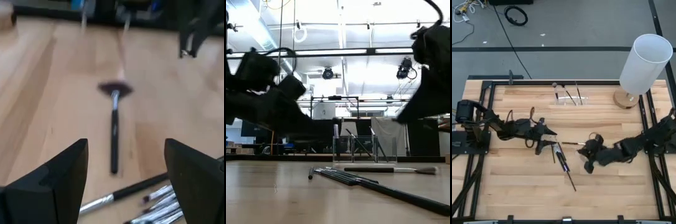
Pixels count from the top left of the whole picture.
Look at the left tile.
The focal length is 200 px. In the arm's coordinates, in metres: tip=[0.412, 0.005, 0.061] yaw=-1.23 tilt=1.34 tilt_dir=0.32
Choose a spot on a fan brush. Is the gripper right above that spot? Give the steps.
Fan brush: at (114, 127)
Spot straight below the gripper: (114, 214)
Gap right in the picture ≈ 0.000 m
Gap up in the picture ≈ 0.090 m
Picture right, in the arm's axes = (cos(yaw), sin(yaw)) = (cos(-1.23), sin(-1.23)) = (0.334, -0.942)
Picture up, in the arm's axes = (-sin(yaw), cos(yaw)) = (0.942, 0.334)
Move = gap right · picture right + gap up · picture up = 0.000 · (0.334, -0.942) + 0.090 · (0.942, 0.334) = (0.085, 0.030) m
Goal = tip + move = (0.412, 0.005) + (0.085, 0.030) = (0.497, 0.035) m
Length of the move = √(0.085² + 0.030²) = 0.090 m
Lined up (within 0.02 m)? 0.090 ≥ 0.02, so no
